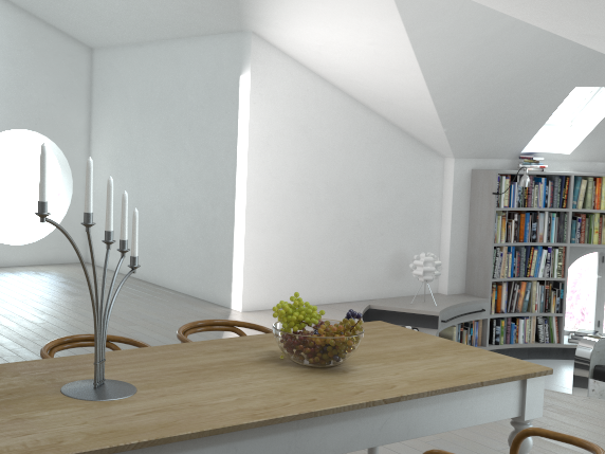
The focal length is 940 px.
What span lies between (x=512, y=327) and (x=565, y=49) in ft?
10.8

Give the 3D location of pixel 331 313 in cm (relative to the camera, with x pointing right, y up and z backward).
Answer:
(27, -82, -897)

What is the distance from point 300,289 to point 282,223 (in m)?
0.70

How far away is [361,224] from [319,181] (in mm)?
720

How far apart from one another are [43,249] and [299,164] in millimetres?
3753

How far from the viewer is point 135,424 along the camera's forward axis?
2.89 meters

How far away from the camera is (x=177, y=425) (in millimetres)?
2908

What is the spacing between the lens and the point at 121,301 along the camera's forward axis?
904 cm

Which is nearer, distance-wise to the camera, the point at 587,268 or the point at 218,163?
the point at 218,163

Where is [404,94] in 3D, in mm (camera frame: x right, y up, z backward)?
(939, 1227, -8779)

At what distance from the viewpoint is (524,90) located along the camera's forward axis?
9111mm

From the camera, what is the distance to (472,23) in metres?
7.57

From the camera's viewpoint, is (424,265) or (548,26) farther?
(424,265)

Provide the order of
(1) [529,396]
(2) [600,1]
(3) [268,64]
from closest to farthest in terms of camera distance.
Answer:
(1) [529,396]
(2) [600,1]
(3) [268,64]

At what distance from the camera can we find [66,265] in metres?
11.1

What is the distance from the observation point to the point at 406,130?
9.84 m

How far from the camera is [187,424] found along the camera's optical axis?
2924 millimetres

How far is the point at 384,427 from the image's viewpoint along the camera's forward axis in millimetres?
3424

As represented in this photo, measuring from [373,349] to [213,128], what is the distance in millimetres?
5364

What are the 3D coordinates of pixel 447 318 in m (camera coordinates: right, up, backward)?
(1.45, -0.91, -9.66)

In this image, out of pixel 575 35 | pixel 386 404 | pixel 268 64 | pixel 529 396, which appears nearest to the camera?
pixel 386 404

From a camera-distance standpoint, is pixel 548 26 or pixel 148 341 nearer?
pixel 548 26

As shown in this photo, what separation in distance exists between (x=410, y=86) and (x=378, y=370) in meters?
5.15
